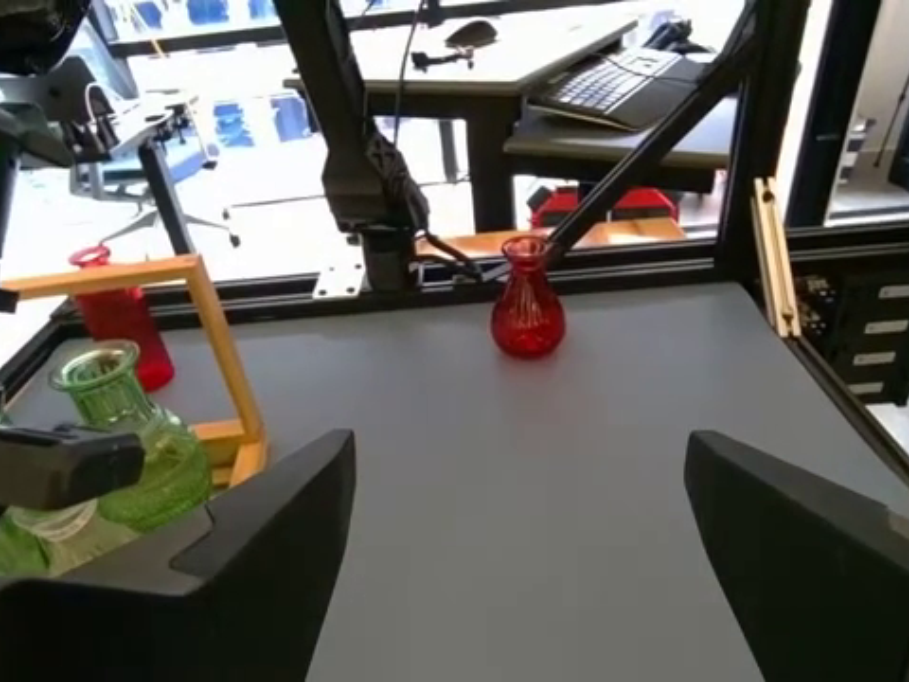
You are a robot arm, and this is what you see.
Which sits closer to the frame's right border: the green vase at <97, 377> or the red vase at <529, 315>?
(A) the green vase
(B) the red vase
B
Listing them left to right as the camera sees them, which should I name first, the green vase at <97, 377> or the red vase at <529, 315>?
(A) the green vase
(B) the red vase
A
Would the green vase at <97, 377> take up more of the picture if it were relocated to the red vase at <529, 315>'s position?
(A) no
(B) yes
A
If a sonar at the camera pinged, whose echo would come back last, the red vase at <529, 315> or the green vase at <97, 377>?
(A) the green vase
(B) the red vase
B
